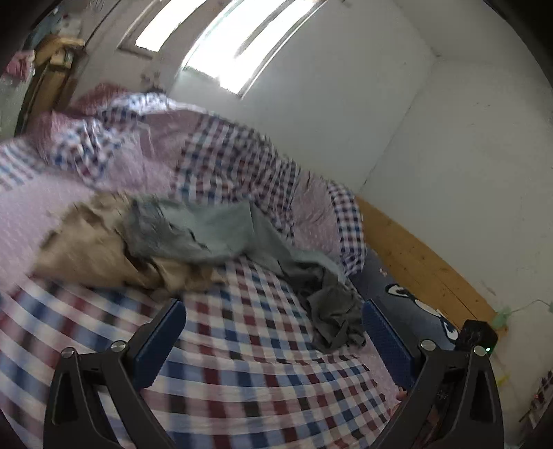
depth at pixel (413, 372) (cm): 5.6
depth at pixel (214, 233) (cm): 53.6
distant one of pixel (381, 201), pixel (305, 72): pixel (381, 201)
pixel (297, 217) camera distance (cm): 96.4
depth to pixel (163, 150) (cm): 62.8
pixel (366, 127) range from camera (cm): 135.2
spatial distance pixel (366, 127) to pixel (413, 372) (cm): 172.1
